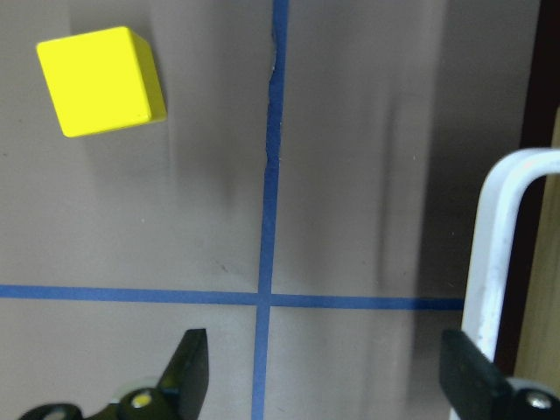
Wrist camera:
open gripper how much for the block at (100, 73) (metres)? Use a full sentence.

To grasp the block at (100, 73), the gripper must open about 0.061 m.

